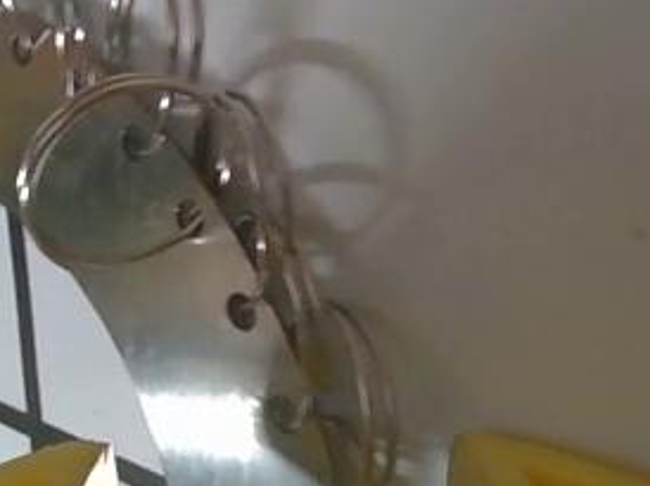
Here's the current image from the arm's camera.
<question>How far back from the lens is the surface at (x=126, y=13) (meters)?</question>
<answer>0.109 m</answer>
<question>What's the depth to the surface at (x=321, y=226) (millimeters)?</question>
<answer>100 mm</answer>
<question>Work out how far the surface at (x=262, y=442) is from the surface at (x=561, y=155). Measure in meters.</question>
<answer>0.045 m</answer>
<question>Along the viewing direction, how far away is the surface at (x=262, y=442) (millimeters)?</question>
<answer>103 mm</answer>
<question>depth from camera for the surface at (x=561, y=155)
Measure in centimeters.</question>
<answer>8.2 cm</answer>
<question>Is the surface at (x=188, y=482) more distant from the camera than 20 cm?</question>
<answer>nope</answer>
